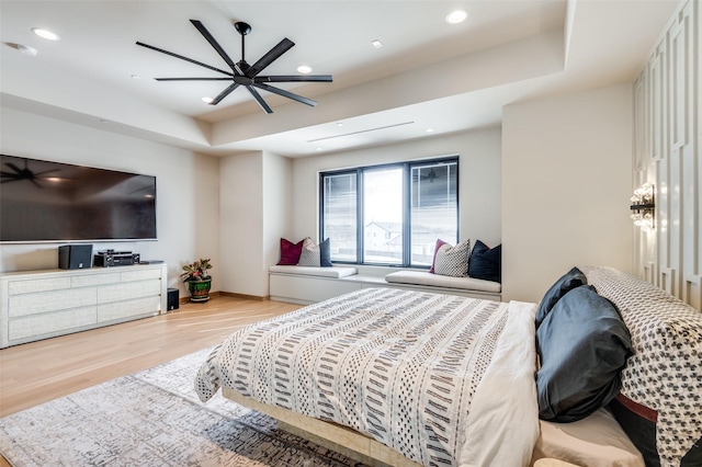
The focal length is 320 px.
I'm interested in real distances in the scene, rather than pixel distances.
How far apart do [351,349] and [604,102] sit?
10.9ft

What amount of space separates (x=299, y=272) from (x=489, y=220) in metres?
3.00

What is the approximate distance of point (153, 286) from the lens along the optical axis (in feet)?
14.7

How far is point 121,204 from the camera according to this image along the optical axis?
442 cm

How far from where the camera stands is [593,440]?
1.10 m

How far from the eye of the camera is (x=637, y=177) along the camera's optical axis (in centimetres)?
279

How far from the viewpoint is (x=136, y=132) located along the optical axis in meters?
4.35

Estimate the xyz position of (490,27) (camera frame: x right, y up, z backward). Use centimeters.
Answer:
(119, 175, -270)

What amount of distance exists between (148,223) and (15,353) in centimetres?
209

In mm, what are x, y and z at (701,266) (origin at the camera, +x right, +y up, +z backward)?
(1804, -172, -1638)

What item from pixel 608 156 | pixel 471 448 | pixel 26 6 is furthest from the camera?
pixel 608 156

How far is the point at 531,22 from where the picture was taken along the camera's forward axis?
104 inches

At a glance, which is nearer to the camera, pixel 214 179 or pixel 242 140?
pixel 242 140

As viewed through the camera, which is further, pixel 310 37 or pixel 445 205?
pixel 445 205

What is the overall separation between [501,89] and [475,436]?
119 inches

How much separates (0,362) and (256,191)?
355 centimetres

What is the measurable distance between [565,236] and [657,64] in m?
1.54

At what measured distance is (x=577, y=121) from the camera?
10.3ft

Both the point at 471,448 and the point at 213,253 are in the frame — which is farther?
the point at 213,253

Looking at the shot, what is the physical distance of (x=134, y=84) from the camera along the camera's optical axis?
12.3 feet

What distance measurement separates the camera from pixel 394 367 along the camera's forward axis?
1.45 m

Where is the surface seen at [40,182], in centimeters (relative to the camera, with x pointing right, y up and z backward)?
(-363, 60, -371)

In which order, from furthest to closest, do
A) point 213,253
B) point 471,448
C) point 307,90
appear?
1. point 213,253
2. point 307,90
3. point 471,448
